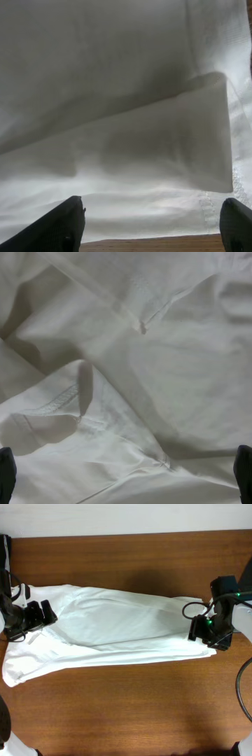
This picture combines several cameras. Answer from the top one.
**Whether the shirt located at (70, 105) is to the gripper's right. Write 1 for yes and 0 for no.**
0

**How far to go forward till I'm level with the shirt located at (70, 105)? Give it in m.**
Looks like 0.04 metres.

